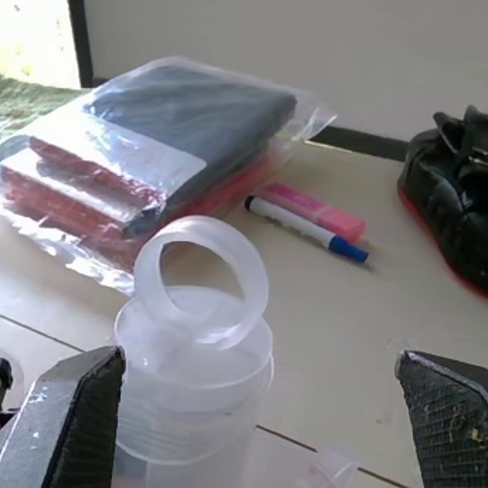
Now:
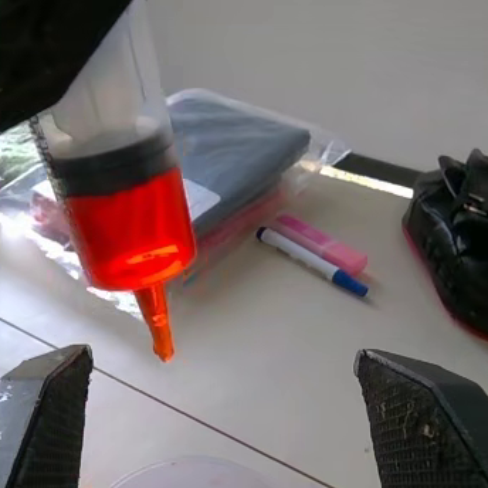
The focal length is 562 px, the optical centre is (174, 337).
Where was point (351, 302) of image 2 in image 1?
[350, 269]
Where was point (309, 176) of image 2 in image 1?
[295, 145]
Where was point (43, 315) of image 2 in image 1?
[18, 296]
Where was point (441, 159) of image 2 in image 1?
[437, 116]
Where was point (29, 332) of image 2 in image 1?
[3, 315]
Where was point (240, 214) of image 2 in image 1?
[227, 182]
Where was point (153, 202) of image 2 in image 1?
moved
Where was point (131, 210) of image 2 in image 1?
moved
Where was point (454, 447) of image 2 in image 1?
on the gripper
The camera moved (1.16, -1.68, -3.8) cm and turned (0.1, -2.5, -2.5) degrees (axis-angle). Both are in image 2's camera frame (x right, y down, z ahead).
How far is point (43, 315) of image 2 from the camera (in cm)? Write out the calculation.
Match in image 1: (18, 296)
Lens distortion: small
Without the rotation = (18, 296) rotated by (-0.1, 2.5, 2.5) degrees = (46, 291)
Disparity in y = 291 - 315 = -24 px
Pixels from centre = 291 - 337 = -46 px
Depth = (focal length * move down - pixels from centre * move ahead) / disparity = (562 * (-1.68) - (-46) * (-3.8)) / (-24) = (-944.16 - 174.8) / (-24) = -1118.96 / (-24) = 46.6 cm
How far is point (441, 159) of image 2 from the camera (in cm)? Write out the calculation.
Match in image 1: (437, 116)
Lens distortion: too large to triangulate
Depth ≈ 50.8 cm
